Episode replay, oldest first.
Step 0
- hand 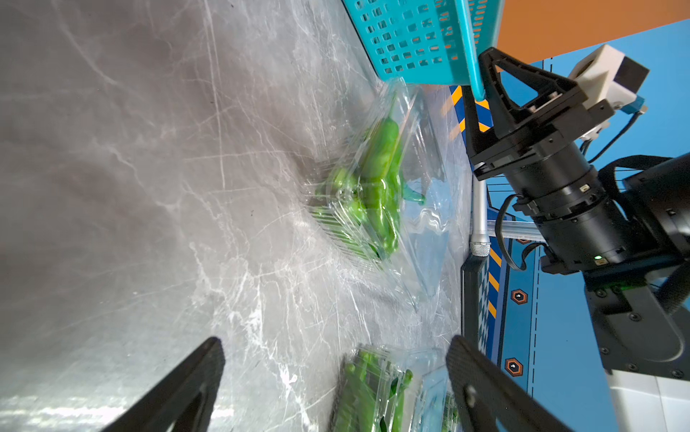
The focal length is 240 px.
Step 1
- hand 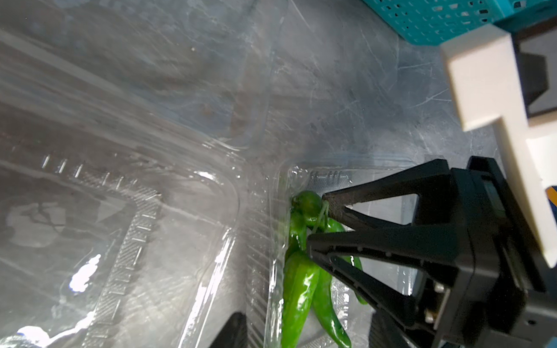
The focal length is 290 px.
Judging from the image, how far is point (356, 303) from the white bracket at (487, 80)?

22.0 cm

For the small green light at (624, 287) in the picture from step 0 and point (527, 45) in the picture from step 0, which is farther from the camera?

Point (527, 45) in the picture from step 0

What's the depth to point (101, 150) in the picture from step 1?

14.8 cm

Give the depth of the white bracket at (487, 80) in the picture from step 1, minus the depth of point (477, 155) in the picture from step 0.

-16.6 cm

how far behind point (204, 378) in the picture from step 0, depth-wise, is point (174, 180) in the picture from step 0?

5.4 cm

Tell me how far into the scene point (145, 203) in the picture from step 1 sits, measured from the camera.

16.1 cm

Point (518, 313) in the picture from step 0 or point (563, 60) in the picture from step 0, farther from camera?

Point (518, 313) in the picture from step 0

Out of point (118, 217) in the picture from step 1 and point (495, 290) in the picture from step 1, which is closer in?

Point (495, 290) in the picture from step 1

